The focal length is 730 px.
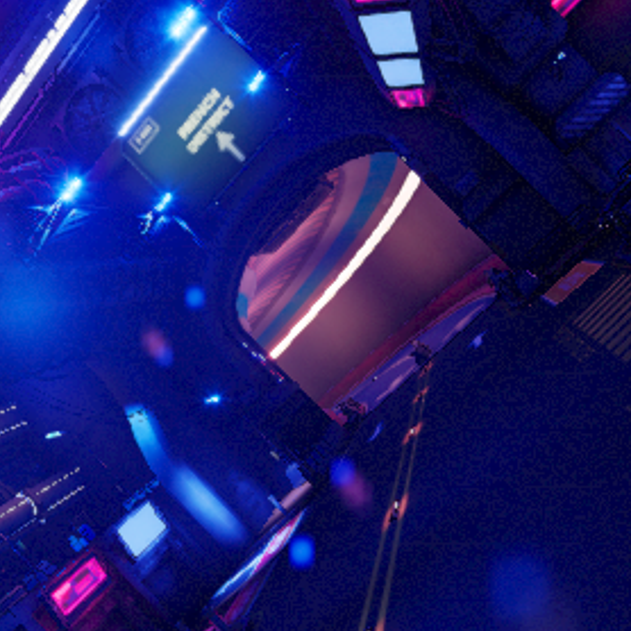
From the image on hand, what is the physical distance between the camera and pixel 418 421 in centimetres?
2522

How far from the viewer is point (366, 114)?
3462cm

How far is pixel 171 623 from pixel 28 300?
1265 centimetres

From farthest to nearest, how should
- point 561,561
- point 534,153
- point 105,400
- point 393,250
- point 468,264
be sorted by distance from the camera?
point 393,250, point 468,264, point 105,400, point 534,153, point 561,561

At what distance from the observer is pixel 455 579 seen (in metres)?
10.6

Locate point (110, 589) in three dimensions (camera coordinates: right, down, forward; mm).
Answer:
(-7236, 9639, 23888)

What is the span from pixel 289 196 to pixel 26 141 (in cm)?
1488

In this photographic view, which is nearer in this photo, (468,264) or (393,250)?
(468,264)

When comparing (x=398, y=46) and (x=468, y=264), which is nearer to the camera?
(x=398, y=46)

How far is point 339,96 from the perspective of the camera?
34.8 metres

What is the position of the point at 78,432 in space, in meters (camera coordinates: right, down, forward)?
(-12.64, 6.28, 36.90)

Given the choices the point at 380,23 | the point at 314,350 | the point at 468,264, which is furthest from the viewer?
the point at 314,350

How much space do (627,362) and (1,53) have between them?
44.9 meters

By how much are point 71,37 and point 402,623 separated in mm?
35241

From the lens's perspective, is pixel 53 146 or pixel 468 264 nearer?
pixel 53 146

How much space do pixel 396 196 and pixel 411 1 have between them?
32.8 m

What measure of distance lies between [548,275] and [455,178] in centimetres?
803

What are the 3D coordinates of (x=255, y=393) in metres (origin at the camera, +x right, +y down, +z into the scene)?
(-3.19, 4.15, 36.74)

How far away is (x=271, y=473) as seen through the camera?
36.5 metres

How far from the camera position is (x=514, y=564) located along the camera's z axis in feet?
31.5

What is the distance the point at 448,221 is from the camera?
48752 mm

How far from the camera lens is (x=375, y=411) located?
3824cm

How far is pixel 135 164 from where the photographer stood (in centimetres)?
3591
